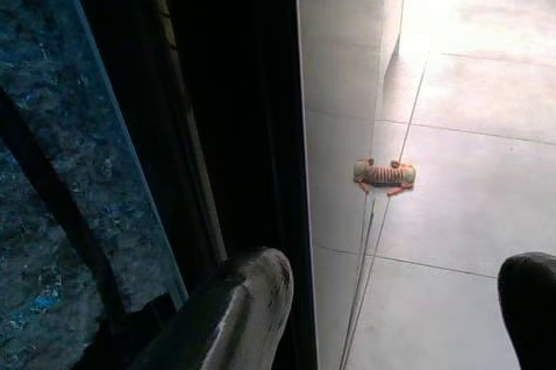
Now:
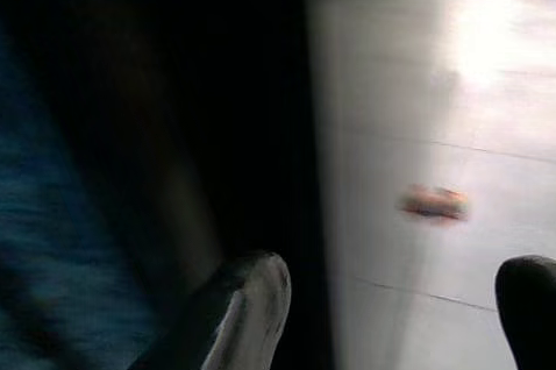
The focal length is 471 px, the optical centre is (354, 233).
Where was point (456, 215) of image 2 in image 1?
[406, 185]
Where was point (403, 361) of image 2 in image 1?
[362, 317]
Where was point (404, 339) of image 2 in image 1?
[363, 297]
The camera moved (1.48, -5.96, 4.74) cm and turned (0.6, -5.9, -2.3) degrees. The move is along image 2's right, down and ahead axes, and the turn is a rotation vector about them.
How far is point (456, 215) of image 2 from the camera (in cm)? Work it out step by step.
Match in image 1: (406, 185)
Lens distortion: small
Corrected for the turn = (406, 185) rotated by (-0.6, 5.9, 2.3) degrees = (458, 192)
Disparity in y = 192 − 215 = -23 px
Pixels from centre = 192 − 233 = -41 px
Depth = (focal length × move down − pixels from centre × move ahead) / disparity = (471 × (-5.96) − (-41) × 4.74) / (-23) = (-2807.16 − (-194.34)) / (-23) = -2612.82 / (-23) = 113.6 cm
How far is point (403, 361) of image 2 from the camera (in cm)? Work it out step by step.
Match in image 1: (362, 317)
Lens distortion: small
Corrected for the turn = (362, 317) rotated by (-0.6, 5.9, 2.3) degrees = (407, 324)
Disparity in y = 324 − 361 = -37 px
Pixels from centre = 324 − 233 = 91 px
Depth = (focal length × move down − pixels from centre × move ahead) / disparity = (471 × (-5.96) − 91 × 4.74) / (-37) = (-2807.16 − 431.34) / (-37) = -3238.5 / (-37) = 87.5 cm
